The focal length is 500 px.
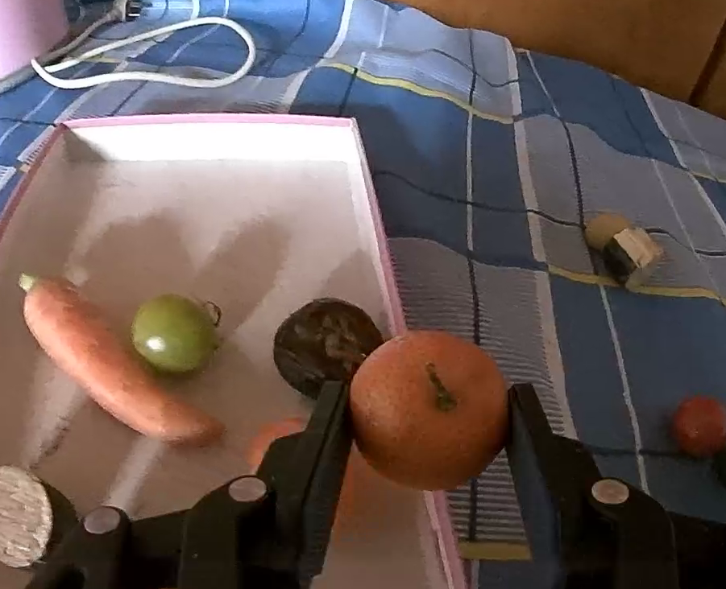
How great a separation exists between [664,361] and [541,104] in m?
0.23

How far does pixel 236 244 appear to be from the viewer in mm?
242

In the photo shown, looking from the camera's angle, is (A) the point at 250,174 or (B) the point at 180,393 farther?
(A) the point at 250,174

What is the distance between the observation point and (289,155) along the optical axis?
0.940ft

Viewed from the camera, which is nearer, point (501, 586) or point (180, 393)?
point (501, 586)

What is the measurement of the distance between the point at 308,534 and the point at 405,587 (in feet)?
0.32

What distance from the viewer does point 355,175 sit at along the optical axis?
265mm

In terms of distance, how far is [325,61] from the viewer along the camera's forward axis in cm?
36.3

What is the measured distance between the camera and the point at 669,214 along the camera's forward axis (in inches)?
12.05

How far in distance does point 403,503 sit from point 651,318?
0.18m

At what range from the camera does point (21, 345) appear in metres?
0.18

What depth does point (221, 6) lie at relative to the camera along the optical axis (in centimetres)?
44.1

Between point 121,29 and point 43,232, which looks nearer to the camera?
point 43,232

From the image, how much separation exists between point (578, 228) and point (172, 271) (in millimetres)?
236

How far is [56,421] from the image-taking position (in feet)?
0.55

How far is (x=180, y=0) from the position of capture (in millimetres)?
441

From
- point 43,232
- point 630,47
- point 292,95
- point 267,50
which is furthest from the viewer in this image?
point 630,47

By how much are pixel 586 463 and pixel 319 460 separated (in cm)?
5.1

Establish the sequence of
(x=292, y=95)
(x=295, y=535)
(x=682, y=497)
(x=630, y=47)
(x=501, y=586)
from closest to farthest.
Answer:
(x=295, y=535), (x=501, y=586), (x=682, y=497), (x=292, y=95), (x=630, y=47)

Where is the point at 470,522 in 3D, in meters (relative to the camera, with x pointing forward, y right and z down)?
(0.166, 0.037, 0.085)

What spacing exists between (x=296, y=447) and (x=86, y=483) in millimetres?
117

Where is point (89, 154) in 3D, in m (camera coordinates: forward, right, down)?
(0.265, -0.172, -0.082)

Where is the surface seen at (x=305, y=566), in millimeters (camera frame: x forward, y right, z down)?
(72, -10, 44)
